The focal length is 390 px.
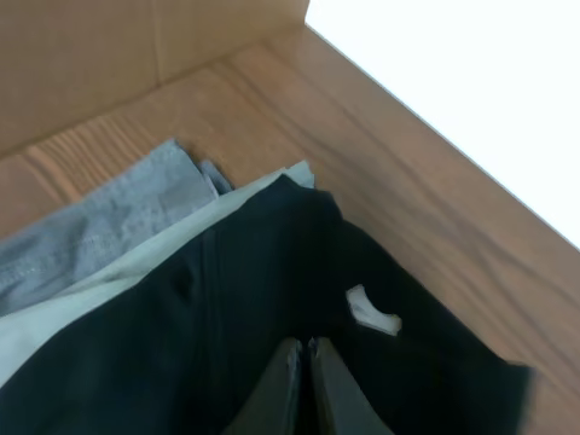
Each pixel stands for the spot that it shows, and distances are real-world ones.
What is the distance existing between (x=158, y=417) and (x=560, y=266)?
405 mm

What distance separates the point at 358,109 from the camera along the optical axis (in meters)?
0.447

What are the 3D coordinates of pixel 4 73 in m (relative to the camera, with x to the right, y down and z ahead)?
(-0.197, -0.100, 0.278)

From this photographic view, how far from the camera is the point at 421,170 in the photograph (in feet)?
1.381

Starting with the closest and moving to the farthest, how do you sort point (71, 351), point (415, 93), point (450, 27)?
point (71, 351)
point (450, 27)
point (415, 93)

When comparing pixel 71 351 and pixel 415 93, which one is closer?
pixel 71 351

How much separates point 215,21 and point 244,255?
26.3 centimetres

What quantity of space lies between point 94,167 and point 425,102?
0.356 m

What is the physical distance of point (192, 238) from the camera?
0.258 m

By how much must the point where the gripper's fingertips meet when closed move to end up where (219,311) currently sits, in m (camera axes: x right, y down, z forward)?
(-0.046, 0.023, 0.145)

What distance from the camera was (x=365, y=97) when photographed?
46.1 centimetres

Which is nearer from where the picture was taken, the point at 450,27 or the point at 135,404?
the point at 135,404

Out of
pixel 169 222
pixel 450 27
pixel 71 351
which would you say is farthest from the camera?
pixel 450 27

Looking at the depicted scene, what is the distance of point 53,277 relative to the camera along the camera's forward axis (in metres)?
0.260

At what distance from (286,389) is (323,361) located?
0.012m

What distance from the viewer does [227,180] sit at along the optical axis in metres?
0.357

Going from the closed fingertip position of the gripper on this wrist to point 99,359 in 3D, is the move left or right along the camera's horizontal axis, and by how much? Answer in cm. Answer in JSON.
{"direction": "left", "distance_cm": 10.4}

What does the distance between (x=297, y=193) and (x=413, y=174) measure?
186mm

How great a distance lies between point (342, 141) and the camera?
1.365 ft

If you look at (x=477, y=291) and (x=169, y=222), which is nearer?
(x=169, y=222)

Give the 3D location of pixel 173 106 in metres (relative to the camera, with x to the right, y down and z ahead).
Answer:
(-0.113, -0.108, 0.386)

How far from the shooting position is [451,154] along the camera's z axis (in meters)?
0.447

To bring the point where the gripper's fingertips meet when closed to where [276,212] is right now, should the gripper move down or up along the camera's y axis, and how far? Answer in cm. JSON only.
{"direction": "up", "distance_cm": 3.8}

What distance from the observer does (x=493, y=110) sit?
15.75 inches

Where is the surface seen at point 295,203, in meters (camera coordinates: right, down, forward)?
(0.004, -0.010, 0.278)

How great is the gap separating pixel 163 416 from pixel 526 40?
0.411m

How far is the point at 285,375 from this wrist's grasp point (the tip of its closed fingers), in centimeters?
2.3
